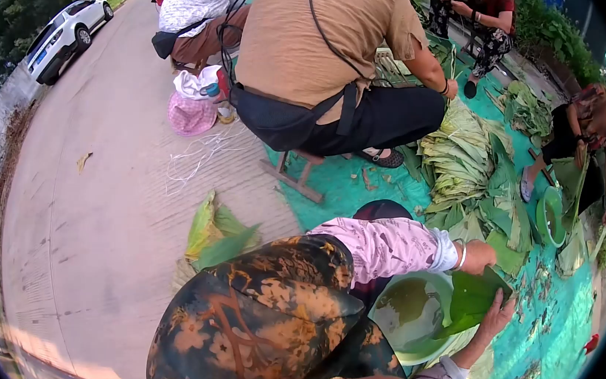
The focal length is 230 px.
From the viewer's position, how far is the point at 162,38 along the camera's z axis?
0.776 meters

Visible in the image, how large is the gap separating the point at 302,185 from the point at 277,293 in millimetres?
745

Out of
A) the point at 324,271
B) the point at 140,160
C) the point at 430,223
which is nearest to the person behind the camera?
the point at 324,271

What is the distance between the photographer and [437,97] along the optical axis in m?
0.529

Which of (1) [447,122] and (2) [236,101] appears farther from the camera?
(1) [447,122]

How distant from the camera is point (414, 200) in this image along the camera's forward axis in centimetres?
85.8

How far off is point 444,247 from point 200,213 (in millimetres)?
876

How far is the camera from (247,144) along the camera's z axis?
1.034m

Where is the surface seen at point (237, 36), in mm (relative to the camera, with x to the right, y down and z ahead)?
(-187, -443, 524)

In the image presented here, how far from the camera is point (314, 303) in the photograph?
0.146 metres

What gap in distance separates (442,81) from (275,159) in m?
0.732

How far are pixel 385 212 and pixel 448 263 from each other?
0.157 metres

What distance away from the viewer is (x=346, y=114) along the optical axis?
48.2 centimetres

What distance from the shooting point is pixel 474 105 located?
1.095 m

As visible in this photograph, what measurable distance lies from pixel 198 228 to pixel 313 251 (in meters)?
0.766

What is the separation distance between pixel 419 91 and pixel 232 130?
86.1 centimetres

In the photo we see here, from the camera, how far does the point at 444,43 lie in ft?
3.987

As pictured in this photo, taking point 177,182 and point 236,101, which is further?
point 177,182

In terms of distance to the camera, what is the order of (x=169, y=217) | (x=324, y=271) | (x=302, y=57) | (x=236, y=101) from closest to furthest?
1. (x=324, y=271)
2. (x=302, y=57)
3. (x=236, y=101)
4. (x=169, y=217)

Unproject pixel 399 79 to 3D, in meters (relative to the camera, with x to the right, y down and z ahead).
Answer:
(0.379, -0.420, 0.747)

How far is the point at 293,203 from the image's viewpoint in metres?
0.889

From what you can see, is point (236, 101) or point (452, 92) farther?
point (452, 92)

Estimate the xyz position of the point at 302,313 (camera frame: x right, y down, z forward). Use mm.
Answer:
(1, 83, 135)
